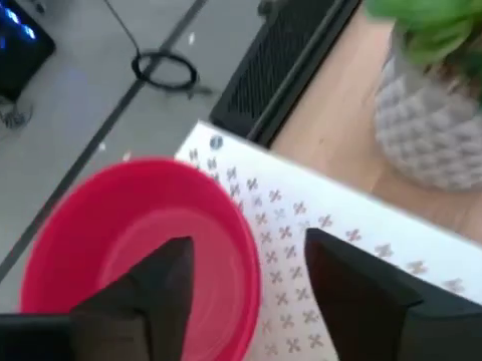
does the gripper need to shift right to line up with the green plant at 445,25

yes

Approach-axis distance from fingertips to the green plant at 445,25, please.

112 mm

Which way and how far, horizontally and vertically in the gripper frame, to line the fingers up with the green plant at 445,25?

123 mm right / 78 mm up

